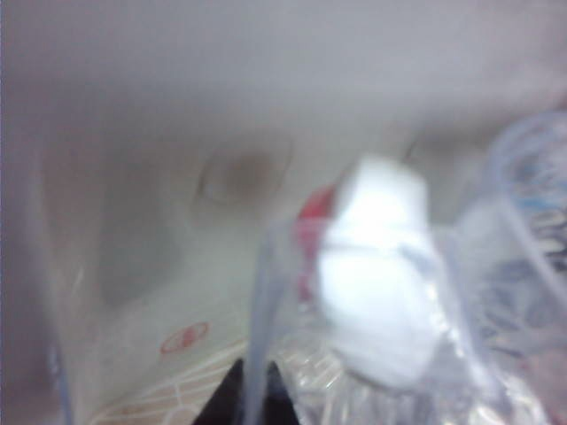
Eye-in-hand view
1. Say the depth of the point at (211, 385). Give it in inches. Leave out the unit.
9.6
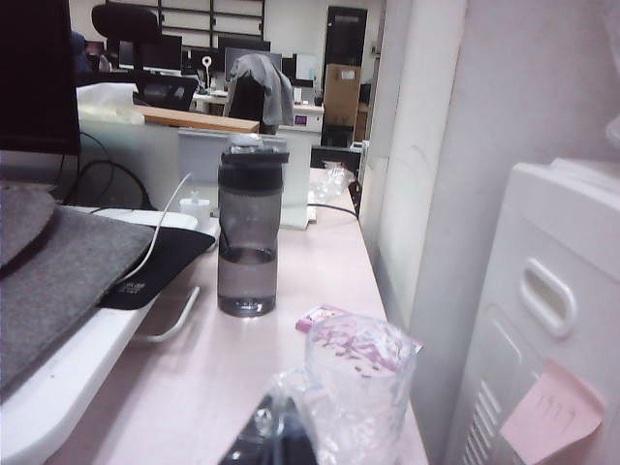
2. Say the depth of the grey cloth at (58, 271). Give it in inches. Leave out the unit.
16.2
